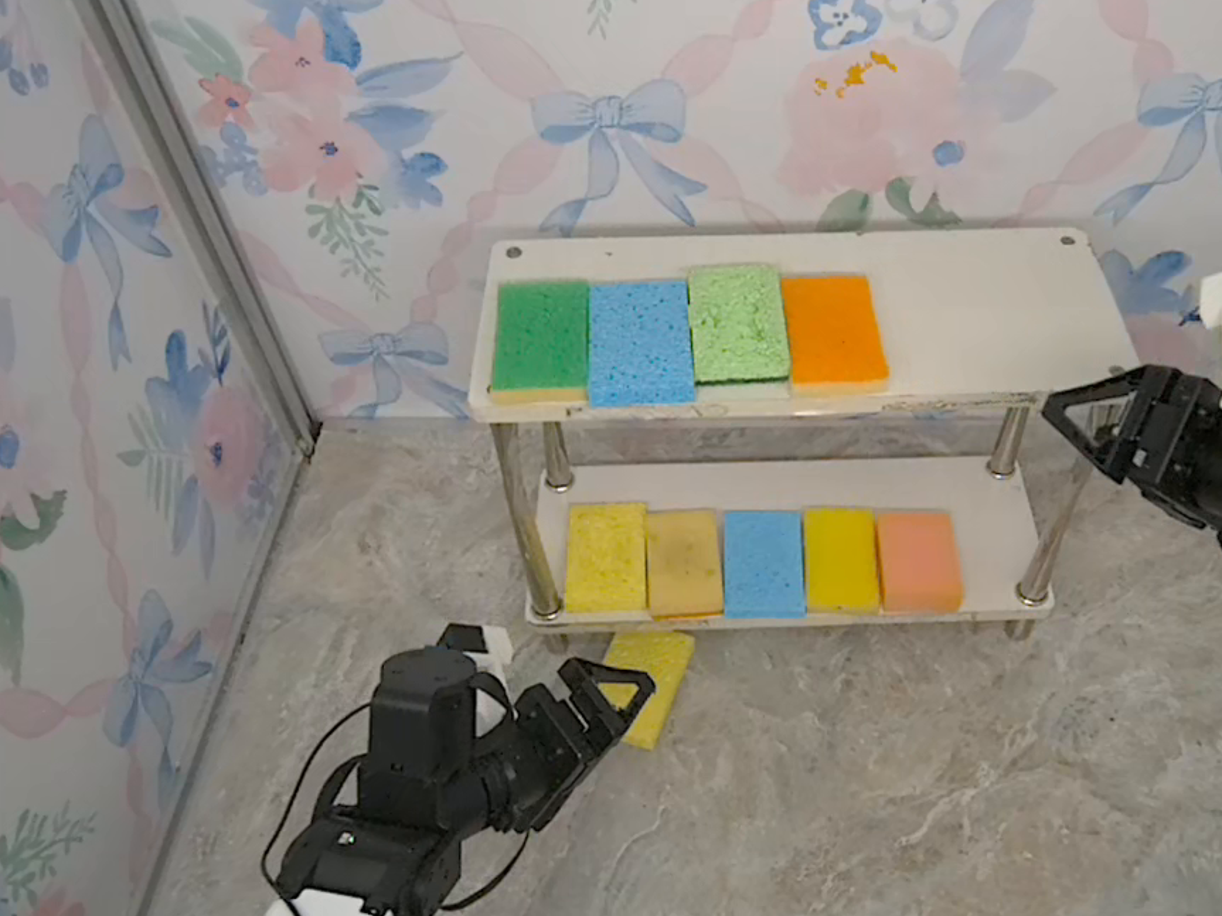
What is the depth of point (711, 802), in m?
0.940
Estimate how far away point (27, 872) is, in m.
0.794
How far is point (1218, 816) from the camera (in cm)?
93.4
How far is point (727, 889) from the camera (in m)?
0.890
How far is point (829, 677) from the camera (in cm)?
102.0
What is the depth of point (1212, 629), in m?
1.061
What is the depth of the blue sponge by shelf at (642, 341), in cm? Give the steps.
Edges: (589, 344), (694, 338)
Real span ≈ 7.7 cm
Span in the image = √((694 - 589)² + (344 - 338)²) = 105 px
Focal length ≈ 1060 px
Depth = focal length · real span / span in the image = 1060 · 7.7 / 105 = 77.7 cm
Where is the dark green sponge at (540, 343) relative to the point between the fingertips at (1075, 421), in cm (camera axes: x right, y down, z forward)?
-35.7, -6.8, 10.7
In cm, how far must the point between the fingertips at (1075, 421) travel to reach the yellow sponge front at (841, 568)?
37.2
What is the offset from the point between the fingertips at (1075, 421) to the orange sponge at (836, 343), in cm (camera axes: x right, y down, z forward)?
-14.1, -6.9, 11.4
